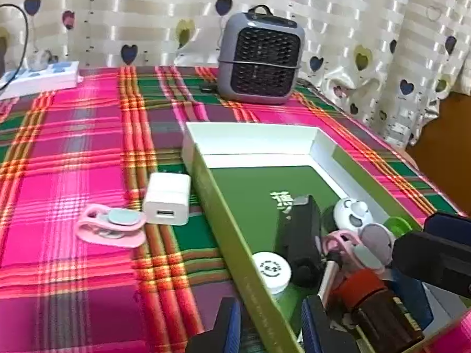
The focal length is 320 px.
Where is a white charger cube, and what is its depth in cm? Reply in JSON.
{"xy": [168, 190], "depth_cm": 22.6}
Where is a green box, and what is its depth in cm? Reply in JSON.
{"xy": [214, 149], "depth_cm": 29.8}
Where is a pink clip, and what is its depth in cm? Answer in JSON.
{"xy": [101, 225], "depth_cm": 18.6}
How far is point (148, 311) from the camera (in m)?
0.170
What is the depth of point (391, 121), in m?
0.975
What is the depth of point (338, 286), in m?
0.192
